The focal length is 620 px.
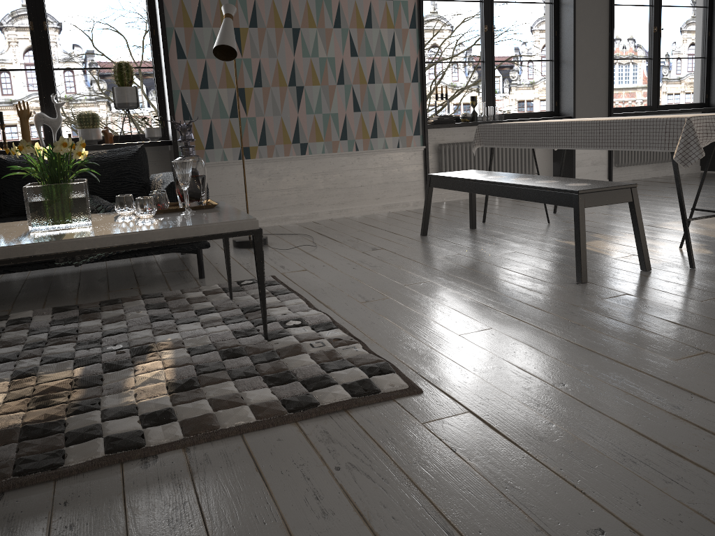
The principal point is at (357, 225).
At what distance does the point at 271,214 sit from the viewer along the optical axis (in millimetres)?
5424

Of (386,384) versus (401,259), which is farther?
(401,259)

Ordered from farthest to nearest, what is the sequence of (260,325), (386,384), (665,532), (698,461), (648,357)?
(260,325)
(648,357)
(386,384)
(698,461)
(665,532)

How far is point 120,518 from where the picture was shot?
1385 mm

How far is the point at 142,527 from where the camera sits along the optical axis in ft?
4.42

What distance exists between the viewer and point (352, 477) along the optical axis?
58.8 inches

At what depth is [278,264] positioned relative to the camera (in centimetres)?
387

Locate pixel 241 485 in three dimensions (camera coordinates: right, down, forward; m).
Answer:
(-0.28, 0.63, 1.49)

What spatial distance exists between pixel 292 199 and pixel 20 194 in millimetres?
2319

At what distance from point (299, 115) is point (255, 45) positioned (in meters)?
0.69

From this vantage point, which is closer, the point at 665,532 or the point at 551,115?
the point at 665,532

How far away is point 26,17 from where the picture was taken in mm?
31113

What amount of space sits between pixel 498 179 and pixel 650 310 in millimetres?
1434

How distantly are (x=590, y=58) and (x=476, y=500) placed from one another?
6.11 m

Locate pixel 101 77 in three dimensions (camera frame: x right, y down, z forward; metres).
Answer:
(-13.58, -7.86, 32.78)

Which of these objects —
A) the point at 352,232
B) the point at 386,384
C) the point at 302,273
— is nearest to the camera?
the point at 386,384

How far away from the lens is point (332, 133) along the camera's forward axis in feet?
18.2

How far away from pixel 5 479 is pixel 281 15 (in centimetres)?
442

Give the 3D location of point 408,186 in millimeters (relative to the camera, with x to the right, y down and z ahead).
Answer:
(491, -374, 5909)

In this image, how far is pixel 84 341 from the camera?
257 centimetres

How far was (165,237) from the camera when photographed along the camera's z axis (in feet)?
7.36

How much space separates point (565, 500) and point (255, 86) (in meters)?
4.46
